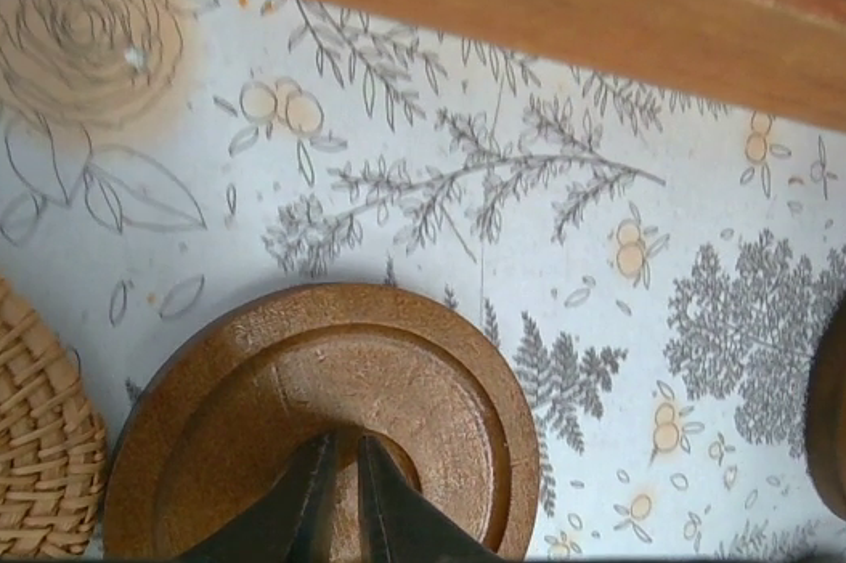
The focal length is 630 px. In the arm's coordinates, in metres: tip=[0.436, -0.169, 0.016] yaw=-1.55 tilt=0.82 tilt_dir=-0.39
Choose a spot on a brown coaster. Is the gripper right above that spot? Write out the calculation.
Brown coaster: at (838, 385)
Where the gripper would land: (333, 441)
Error right in the picture ≈ 0.188 m
Error up in the picture ≈ 0.003 m
Picture right, in the arm's axes = (cos(yaw), sin(yaw)) = (cos(-1.55), sin(-1.55)) = (0.021, -1.000)
Picture up, in the arm's axes = (-sin(yaw), cos(yaw)) = (1.000, 0.021)
Move = error right * picture right + error up * picture up = 0.188 * (0.021, -1.000) + 0.003 * (1.000, 0.021) = (0.007, -0.188) m
Target = tip + move = (0.436, -0.169) + (0.007, -0.188) = (0.443, -0.357) m
Distance to move = sqrt(0.007^2 + (-0.188)^2) = 0.188 m
Lined up (within 0.02 m)? 0.188 >= 0.02, so no
